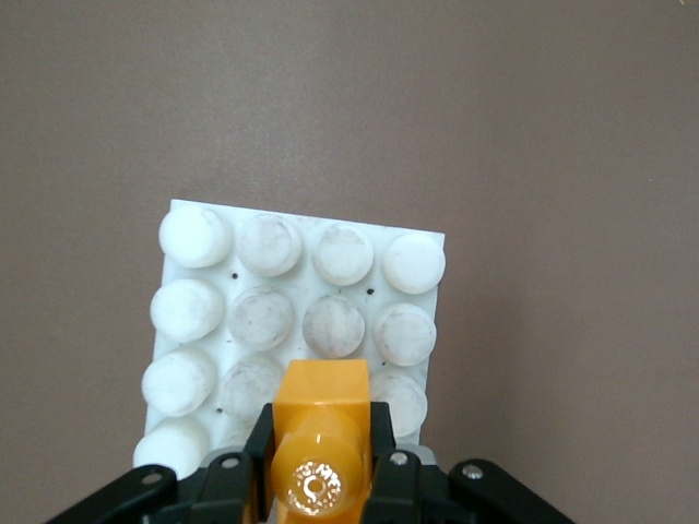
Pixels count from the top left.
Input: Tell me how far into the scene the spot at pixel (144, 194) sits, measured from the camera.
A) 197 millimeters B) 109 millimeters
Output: A) 197 millimeters
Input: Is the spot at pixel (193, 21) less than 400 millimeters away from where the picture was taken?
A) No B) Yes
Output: B) Yes
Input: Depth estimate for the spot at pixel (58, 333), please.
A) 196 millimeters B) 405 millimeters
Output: A) 196 millimeters
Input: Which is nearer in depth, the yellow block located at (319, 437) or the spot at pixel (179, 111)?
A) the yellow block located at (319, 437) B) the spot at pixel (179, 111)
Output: A) the yellow block located at (319, 437)
